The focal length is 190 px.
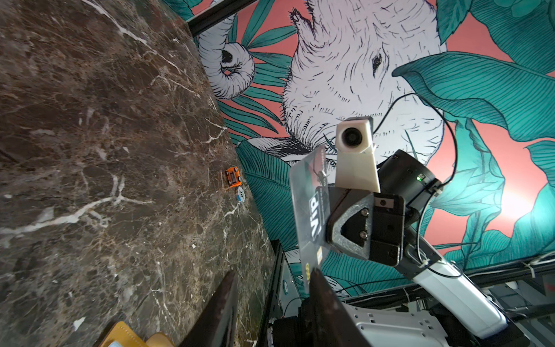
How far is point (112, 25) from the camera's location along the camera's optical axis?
0.930 feet

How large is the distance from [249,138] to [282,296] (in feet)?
1.524

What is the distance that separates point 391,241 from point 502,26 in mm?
702

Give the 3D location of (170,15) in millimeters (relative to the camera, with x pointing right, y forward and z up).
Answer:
(-245, 471, 343)

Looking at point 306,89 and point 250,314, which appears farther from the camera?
point 306,89

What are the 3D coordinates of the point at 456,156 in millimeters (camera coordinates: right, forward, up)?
(540, 565, 28)

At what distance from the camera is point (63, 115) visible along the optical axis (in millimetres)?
189

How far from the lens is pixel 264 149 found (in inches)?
26.15

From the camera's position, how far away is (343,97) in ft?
1.961

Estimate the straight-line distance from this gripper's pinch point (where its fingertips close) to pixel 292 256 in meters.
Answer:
0.684

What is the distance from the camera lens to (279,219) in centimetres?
69.9

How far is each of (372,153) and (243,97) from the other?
20.47 inches

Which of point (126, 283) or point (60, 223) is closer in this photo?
point (60, 223)

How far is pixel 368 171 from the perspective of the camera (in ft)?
0.732

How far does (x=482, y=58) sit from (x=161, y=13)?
819 millimetres

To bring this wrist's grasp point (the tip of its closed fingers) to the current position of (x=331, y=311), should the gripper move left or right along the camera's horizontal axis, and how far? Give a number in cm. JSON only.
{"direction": "right", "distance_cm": 2.1}

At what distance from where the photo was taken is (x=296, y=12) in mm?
581

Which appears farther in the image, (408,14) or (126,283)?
(408,14)

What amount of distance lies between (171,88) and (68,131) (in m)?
0.219

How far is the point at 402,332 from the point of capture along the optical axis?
349 mm

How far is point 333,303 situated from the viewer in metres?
0.070

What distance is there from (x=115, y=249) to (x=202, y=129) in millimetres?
292

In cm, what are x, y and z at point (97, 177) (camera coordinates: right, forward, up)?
(-17.9, 20.0, -1.0)

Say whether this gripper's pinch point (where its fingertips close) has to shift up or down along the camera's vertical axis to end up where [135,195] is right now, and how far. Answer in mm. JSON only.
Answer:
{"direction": "up", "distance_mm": 20}

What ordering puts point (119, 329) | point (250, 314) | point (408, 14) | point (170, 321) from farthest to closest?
point (408, 14)
point (250, 314)
point (170, 321)
point (119, 329)

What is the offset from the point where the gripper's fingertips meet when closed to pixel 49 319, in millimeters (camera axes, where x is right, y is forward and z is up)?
(-159, 46, -52)

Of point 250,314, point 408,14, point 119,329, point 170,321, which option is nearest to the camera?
point 119,329
